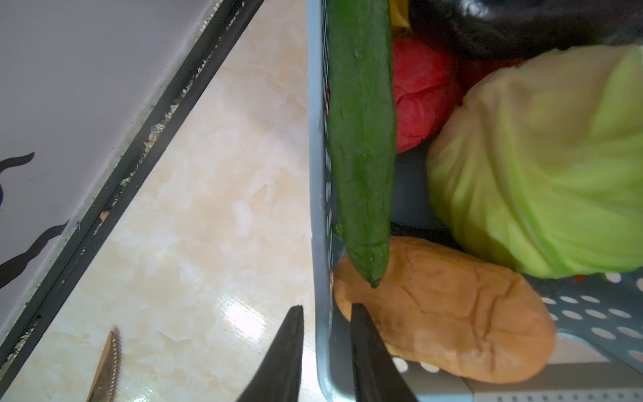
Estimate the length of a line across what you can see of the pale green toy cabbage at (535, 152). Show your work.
Actual size ≈ 8.1 cm
Opposite edges: (535, 58), (535, 275)
Size in the image = 275 − 58 = 217 px
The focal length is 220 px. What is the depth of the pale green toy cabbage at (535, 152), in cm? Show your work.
Distance = focal length × actual size / size in the image = 220 × 8.1 / 217 = 8.2 cm
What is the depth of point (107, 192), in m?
0.220
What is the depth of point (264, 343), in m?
0.177
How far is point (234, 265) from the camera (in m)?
0.176
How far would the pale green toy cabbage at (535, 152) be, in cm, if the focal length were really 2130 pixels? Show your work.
Distance = focal length × actual size / size in the image = 2130 × 8.1 / 217 = 79.5 cm
